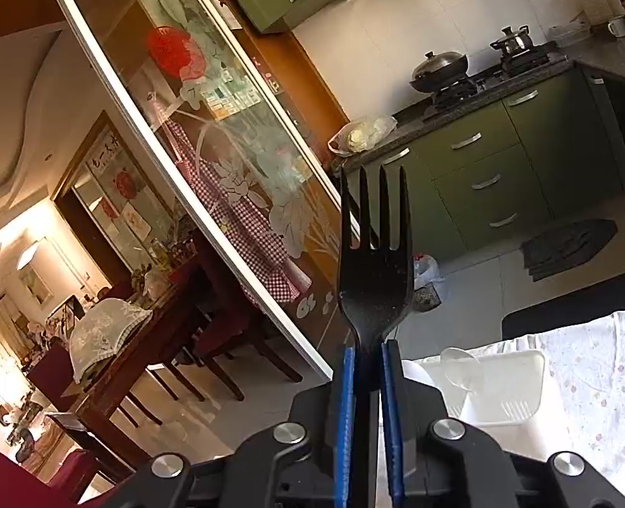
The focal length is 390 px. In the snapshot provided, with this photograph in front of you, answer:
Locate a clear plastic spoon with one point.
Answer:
(459, 368)

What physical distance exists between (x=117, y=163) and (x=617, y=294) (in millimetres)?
3891

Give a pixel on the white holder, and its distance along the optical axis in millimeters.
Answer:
[503,383], 251 millimeters

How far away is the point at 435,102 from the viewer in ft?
5.834

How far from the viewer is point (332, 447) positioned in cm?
7.6

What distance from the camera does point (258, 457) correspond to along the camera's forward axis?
0.071 metres

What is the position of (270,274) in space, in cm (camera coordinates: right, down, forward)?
(-15.0, 7.2, 137.2)

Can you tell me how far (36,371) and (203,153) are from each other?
245.9 centimetres

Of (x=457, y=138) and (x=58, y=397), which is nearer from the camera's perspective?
(x=457, y=138)

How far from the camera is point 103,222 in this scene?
3.954 m

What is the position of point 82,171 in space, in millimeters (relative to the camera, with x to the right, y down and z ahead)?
(-2502, -884, 3612)

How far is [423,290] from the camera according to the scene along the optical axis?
1.870 metres

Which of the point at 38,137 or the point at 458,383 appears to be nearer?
the point at 458,383

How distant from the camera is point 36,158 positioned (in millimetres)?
3125

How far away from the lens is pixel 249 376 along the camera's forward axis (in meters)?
2.477

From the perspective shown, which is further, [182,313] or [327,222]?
[182,313]

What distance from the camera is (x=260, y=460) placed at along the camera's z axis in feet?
0.229

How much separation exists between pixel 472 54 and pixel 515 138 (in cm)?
68.3

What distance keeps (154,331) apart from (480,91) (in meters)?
2.027
